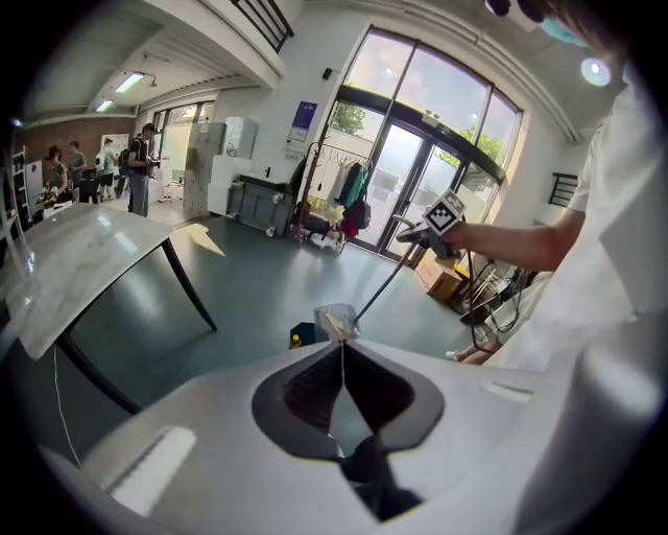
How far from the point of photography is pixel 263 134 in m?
2.03

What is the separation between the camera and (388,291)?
6.648ft

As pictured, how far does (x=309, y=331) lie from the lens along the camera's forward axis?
87.2 cm

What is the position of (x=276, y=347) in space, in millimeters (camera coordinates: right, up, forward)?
(-399, -528, 925)

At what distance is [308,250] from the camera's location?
88.35 inches

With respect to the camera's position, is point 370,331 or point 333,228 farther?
point 333,228

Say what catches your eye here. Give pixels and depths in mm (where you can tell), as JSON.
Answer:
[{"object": "trash can", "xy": [302, 335], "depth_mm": 867}, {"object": "dustpan", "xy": [335, 320]}]

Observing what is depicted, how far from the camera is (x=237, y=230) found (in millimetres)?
2057

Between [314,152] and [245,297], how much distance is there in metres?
2.24

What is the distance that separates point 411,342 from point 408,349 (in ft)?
0.39

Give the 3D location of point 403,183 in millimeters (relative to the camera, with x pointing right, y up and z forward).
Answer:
(1150, 1451, 2433)

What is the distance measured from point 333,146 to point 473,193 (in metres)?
2.70

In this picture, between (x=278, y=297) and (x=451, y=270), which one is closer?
(x=278, y=297)

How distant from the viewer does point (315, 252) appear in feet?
7.44

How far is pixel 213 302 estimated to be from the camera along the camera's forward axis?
100.3 centimetres

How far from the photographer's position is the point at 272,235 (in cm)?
221.1

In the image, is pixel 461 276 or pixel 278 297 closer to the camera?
pixel 278 297

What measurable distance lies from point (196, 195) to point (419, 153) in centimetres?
399.2
